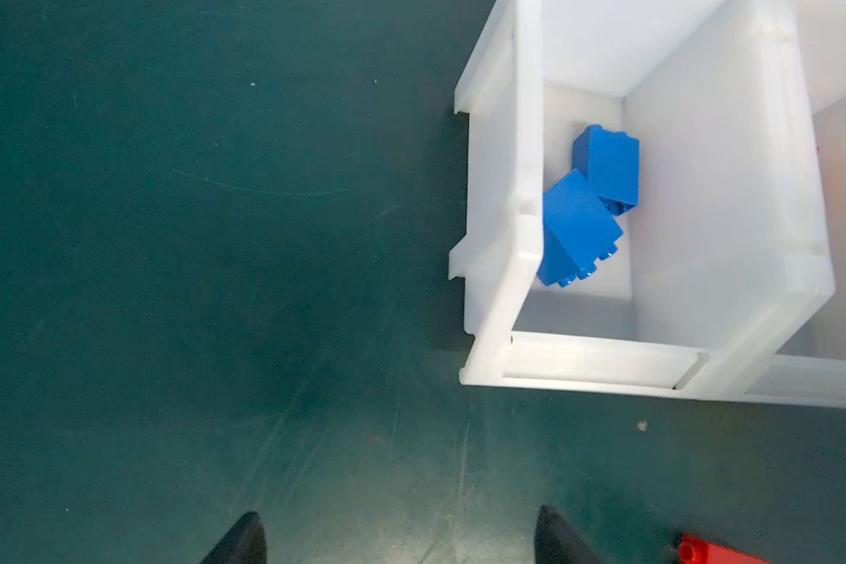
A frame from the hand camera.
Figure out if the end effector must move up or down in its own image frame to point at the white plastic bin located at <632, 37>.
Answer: up
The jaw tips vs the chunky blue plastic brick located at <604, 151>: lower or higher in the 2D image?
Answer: lower
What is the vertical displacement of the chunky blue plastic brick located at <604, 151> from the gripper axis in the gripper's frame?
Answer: 4.9 centimetres up
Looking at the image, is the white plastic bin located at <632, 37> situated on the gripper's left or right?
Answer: right
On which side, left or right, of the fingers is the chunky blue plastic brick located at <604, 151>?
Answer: right
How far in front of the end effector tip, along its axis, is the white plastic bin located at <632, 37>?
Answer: approx. 17.4 centimetres
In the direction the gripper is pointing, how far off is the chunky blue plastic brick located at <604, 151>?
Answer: approx. 16.1 centimetres
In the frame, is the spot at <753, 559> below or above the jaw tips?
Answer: below
